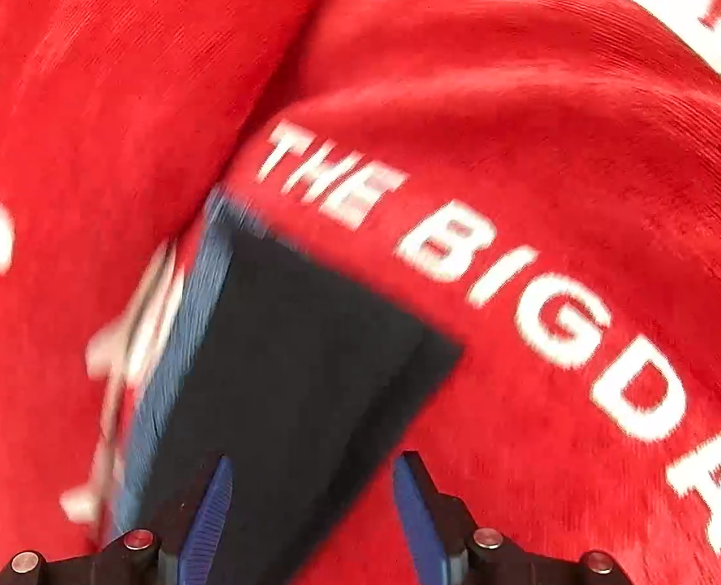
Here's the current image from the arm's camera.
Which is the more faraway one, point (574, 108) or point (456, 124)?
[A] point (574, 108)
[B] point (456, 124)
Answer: B
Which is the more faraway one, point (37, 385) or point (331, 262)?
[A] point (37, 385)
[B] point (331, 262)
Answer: A
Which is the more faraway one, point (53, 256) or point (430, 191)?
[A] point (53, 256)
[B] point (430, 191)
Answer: A
